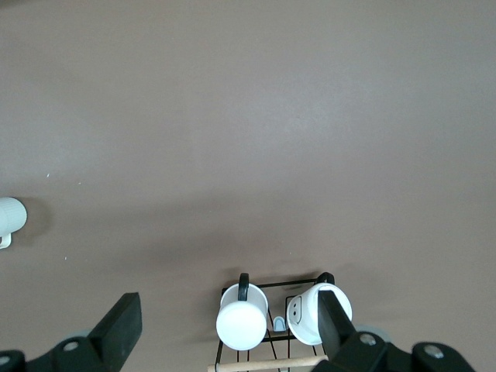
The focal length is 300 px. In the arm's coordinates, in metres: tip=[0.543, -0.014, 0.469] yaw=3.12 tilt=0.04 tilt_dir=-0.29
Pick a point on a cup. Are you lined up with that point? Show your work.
Cup: at (242, 318)
Where the gripper would land: (251, 192)
Error right in the image ≈ -0.015 m
Error up in the image ≈ -0.200 m
Image right, in the arm's axes = (cos(yaw), sin(yaw)) = (cos(3.12), sin(3.12)) = (-1.000, 0.022)
Image up, in the arm's axes = (-sin(yaw), cos(yaw)) = (-0.022, -1.000)
Move = error right × image right + error up × image up = -0.015 × (-1.000, 0.022) + (-0.200) × (-0.022, -1.000) = (0.019, 0.200) m
New position = tip + move = (0.543, -0.014) + (0.019, 0.200) = (0.562, 0.186) m
Length of the move = √(0.019² + 0.200²) = 0.201 m
Lined up (within 0.02 m)? 0.201 ≥ 0.02, so no
